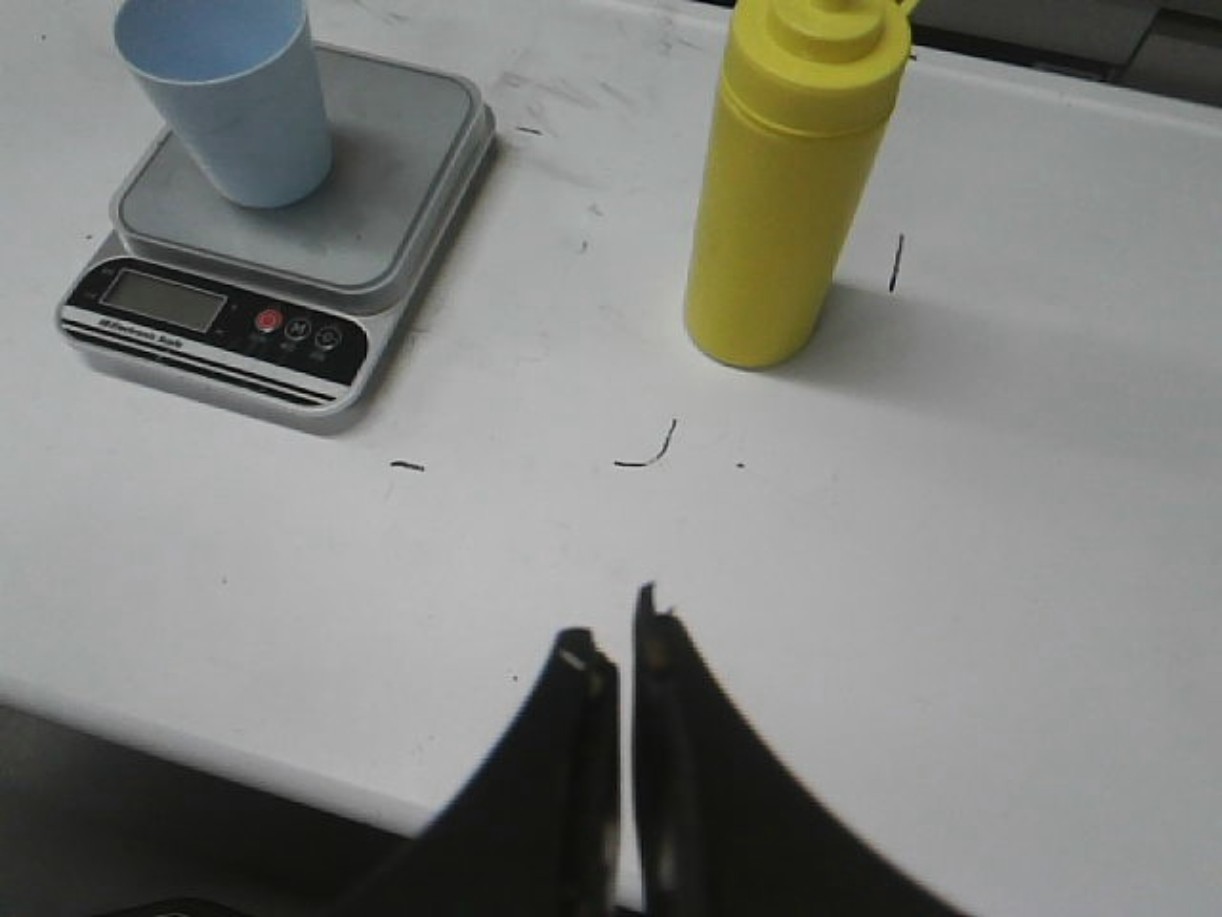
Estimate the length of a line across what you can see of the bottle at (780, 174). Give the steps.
True size ≈ 5.8 cm
Edge pixels: (707, 160), (861, 191)
Size in pixels = √((861 − 707)² + (191 − 160)²) = 157 px
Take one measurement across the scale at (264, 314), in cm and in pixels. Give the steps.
True size ≈ 14.8 cm
Edge pixels: (143, 154), (415, 290)
Size in pixels = √((415 − 143)² + (290 − 154)²) = 304 px
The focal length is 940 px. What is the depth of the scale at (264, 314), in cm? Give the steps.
Distance from the camera = focal length × true size ÷ size in pixels = 940 × 14.8 ÷ 304 = 45.8 cm
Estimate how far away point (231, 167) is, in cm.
40.5
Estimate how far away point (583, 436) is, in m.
0.427
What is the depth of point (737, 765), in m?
0.080
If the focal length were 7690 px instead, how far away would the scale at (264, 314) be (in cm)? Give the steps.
Distance from the camera = focal length × true size ÷ size in pixels = 7690 × 14.8 ÷ 304 = 374.4 cm
